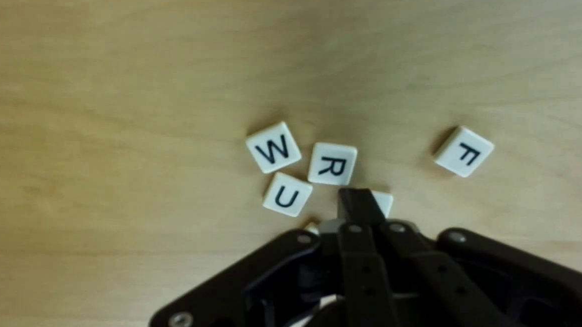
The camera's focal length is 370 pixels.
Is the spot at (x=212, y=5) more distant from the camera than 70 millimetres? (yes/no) yes
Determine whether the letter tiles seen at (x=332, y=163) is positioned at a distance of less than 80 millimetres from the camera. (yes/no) no
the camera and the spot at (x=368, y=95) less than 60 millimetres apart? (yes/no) no
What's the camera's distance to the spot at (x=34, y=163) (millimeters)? approximately 161 millimetres
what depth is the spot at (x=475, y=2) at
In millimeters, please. approximately 131 millimetres
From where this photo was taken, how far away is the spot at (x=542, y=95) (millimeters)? approximately 149 millimetres
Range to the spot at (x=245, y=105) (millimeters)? approximately 149 millimetres
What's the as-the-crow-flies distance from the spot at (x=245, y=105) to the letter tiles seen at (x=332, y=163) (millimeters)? approximately 45 millimetres
